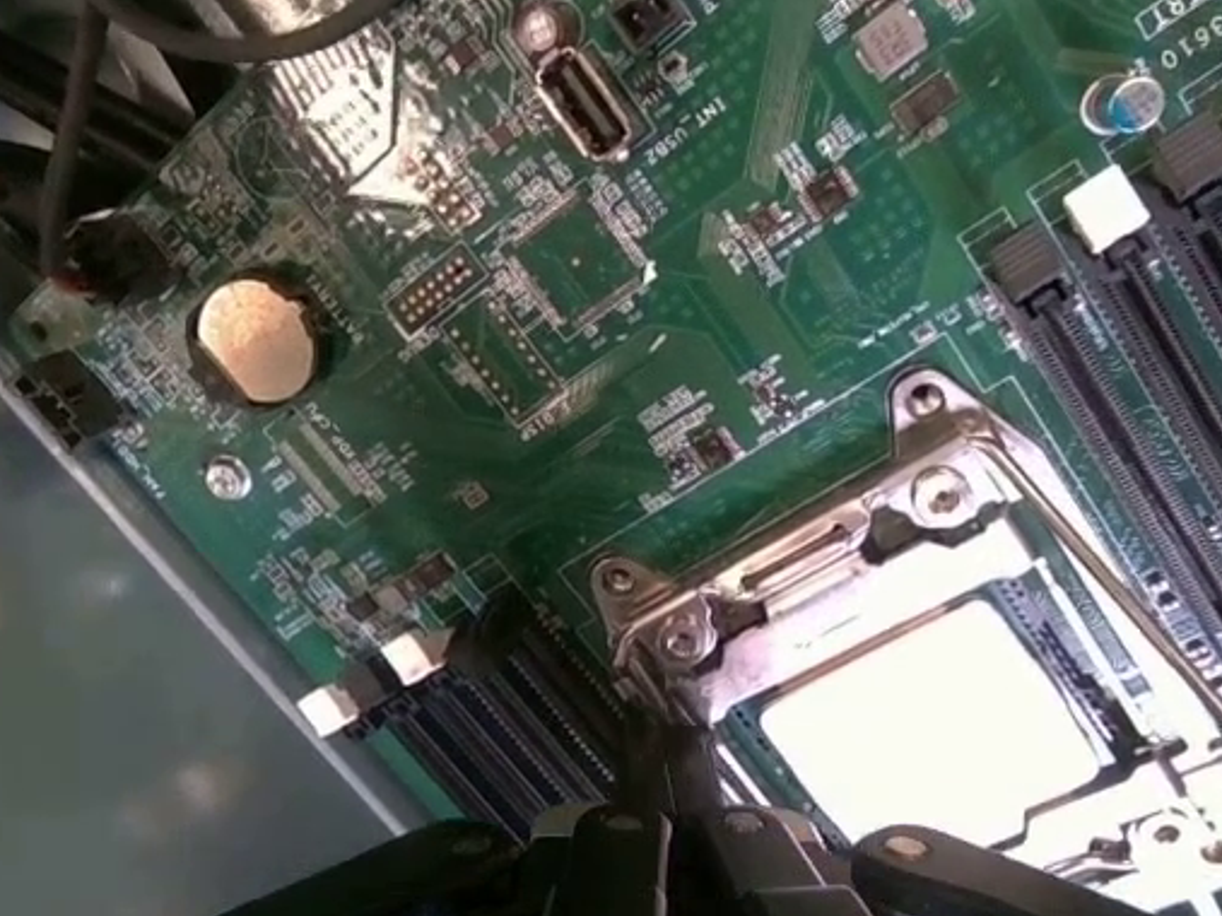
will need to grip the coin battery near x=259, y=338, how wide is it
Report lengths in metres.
0.02 m
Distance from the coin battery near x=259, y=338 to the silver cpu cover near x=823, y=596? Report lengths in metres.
About 0.10 m.
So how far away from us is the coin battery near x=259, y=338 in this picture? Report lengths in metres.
About 0.15 m from the camera.
